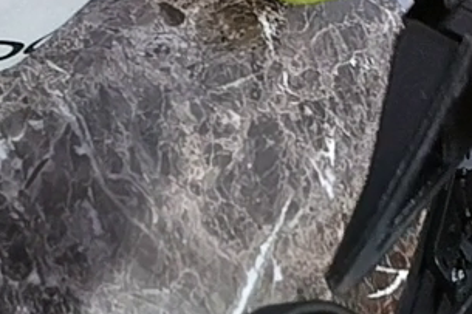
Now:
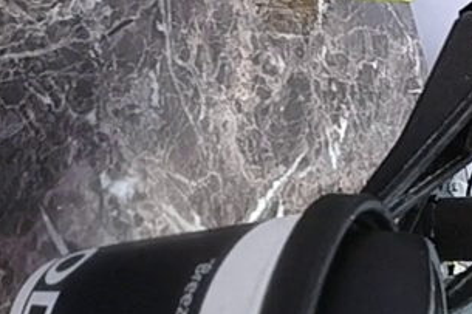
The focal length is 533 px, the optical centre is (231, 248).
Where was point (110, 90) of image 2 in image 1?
[45, 242]
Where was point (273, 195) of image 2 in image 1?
[263, 261]
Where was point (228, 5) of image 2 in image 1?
[153, 86]
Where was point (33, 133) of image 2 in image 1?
out of view
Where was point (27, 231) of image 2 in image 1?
out of view
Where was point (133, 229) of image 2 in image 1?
out of view
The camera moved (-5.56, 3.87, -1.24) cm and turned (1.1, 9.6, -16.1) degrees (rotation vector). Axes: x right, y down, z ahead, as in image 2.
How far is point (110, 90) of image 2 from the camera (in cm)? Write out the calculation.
Match in image 1: (45, 242)
Lens distortion: too large to triangulate
Depth by eye ≈ 20.1 cm
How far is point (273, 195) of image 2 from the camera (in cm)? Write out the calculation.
Match in image 1: (263, 261)
Lens distortion: small
Corrected for the turn = (263, 261) rotated by (-1.1, -9.6, 16.1) degrees = (168, 267)
Shift in x = 168 - 273 = -105 px
Pixels from centre = 168 - 231 = -63 px
Depth = (focal length * move right - pixels from centre * move ahead) / shift = (533 * (-5.56) - (-63) * (-1.24)) / (-105) = (-2963.48 - 78.12) / (-105) = -3041.6 / (-105) = 29.0 cm
